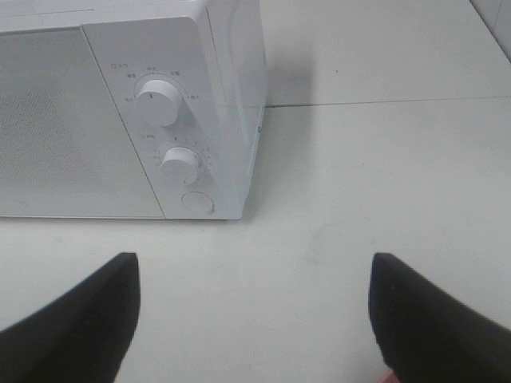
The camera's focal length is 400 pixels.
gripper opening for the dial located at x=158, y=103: 3.6 centimetres
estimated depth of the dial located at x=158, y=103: 33.6 centimetres
